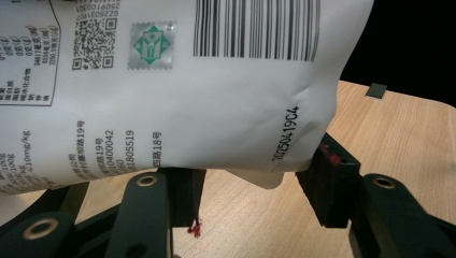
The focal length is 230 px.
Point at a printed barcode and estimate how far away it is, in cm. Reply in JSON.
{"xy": [248, 29], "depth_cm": 5.5}
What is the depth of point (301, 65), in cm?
5.7
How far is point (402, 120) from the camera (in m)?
0.28
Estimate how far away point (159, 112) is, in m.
0.06
